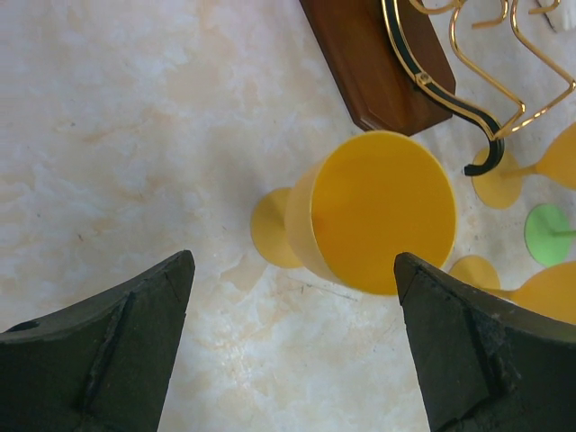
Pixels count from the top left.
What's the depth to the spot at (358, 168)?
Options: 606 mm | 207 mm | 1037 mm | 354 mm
207 mm
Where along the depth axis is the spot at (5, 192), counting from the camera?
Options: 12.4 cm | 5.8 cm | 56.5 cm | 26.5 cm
26.5 cm
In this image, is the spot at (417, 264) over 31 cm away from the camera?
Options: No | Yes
No
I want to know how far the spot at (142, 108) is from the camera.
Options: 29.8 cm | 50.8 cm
29.8 cm
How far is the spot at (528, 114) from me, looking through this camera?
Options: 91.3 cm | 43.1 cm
43.1 cm
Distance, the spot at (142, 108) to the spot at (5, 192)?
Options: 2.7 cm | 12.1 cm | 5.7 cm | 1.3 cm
12.1 cm
